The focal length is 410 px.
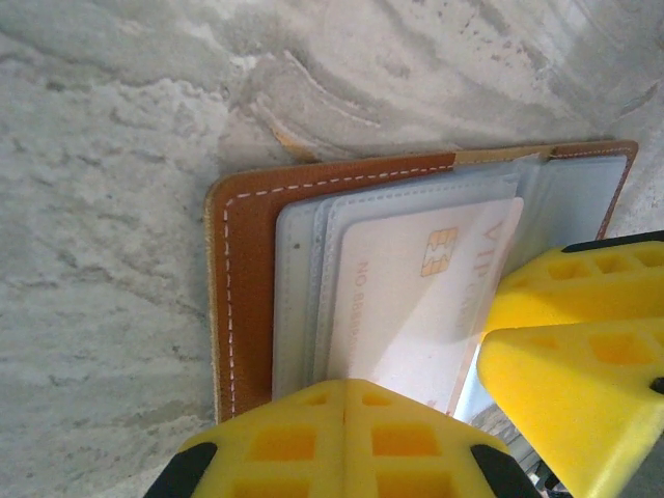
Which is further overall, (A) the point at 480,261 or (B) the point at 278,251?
(A) the point at 480,261

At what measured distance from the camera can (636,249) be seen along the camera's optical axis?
0.12 meters

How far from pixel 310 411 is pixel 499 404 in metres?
0.06

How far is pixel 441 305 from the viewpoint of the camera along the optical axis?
10.3 centimetres

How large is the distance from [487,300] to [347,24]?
83 millimetres

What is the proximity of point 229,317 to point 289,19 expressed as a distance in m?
0.05

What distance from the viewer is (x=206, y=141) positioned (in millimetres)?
61

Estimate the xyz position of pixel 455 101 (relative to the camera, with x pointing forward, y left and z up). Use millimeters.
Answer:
(89, -26, 33)

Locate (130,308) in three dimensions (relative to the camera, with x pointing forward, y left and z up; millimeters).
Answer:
(65, 33, -10)

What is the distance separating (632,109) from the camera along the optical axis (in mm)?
143

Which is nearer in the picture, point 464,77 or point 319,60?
point 319,60

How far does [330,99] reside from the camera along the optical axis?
0.231ft

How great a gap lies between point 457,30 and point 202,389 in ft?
0.29

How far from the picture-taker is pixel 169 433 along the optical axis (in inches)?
3.23

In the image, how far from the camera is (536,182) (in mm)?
115

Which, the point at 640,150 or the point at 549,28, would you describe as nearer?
the point at 549,28

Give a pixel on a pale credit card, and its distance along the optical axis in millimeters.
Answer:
(415, 296), 95 millimeters

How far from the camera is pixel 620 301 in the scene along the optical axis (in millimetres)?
108
